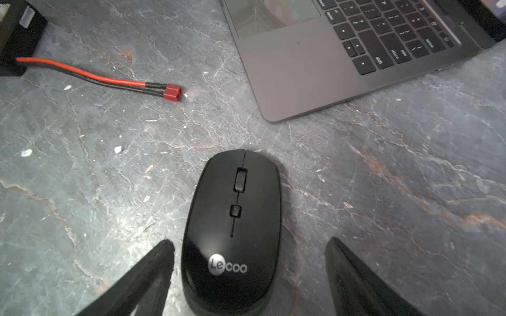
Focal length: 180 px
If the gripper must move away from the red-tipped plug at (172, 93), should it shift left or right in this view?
Right

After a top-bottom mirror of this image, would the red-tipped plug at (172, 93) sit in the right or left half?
Left

